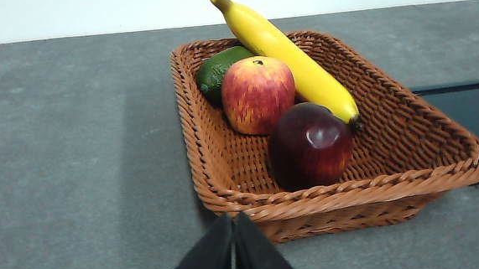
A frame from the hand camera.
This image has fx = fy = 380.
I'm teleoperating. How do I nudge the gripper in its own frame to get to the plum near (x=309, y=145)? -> Right: 5.2cm, down: 3.1cm and forward: 14.1cm.
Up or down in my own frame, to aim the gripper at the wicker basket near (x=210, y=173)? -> Down.
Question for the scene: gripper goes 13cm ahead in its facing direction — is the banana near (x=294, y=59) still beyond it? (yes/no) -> Yes.
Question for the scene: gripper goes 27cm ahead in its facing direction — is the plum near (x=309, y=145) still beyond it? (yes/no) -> No.
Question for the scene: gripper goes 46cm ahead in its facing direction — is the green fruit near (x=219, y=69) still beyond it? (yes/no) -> No.
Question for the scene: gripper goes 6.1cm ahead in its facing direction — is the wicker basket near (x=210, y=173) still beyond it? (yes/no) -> Yes.
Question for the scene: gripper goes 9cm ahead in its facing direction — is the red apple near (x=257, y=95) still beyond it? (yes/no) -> Yes.
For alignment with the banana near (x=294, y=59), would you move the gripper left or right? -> Right.
